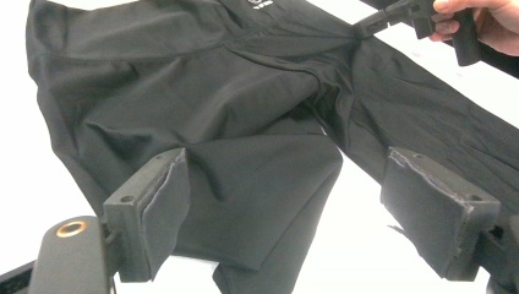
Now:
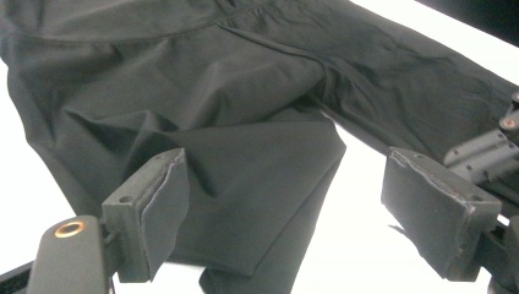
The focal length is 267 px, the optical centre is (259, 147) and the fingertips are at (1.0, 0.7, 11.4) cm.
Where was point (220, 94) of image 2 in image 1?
[227, 108]
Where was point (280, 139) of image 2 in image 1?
[281, 149]
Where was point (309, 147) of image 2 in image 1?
[307, 158]
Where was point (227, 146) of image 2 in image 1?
[233, 156]
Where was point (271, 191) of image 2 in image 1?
[273, 197]
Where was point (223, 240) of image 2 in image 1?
[231, 240]
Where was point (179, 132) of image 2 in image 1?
[190, 144]
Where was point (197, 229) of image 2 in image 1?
[207, 228]
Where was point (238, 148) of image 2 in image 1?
[243, 158]
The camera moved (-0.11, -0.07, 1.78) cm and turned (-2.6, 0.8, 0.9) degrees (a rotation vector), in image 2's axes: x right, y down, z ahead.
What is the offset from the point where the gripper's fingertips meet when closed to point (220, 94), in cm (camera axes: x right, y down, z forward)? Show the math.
Same point in image 1: (227, 108)
Lens distortion: small
Corrected for the turn = (227, 108) rotated by (2.6, -0.8, -0.9) degrees = (222, 96)
Disparity in x = 222 - 220 = 2 px, too small to triangulate
Depth ~ 20.3 cm
Right of the camera = (x - centre x) * depth / focal length = (220 - 259) * 20.3 / 267 = -3.0 cm
Down from the camera = (y - centre y) * depth / focal length = (94 - 147) * 20.3 / 267 = -4.0 cm
From the fingertips = (right, down, depth) - fingertips = (-3.0, -4.0, 20.3) - (1.0, 0.7, 11.4) = (-4.0, -4.7, 8.9) cm
Between the fingers? no
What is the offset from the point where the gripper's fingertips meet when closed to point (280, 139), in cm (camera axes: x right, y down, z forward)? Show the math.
Same point in image 1: (281, 149)
Lens distortion: small
Corrected for the turn = (281, 149) rotated by (2.6, -0.8, -0.9) degrees = (277, 137)
Disparity in x = 277 - 280 = -3 px, too small to triangulate
Depth ~ 18.8 cm
Right of the camera = (x - centre x) * depth / focal length = (280 - 259) * 18.8 / 267 = 1.5 cm
Down from the camera = (y - centre y) * depth / focal length = (139 - 147) * 18.8 / 267 = -0.6 cm
From the fingertips = (right, down, depth) - fingertips = (1.5, -0.6, 18.8) - (1.0, 0.7, 11.4) = (0.5, -1.3, 7.4) cm
Between the fingers? no
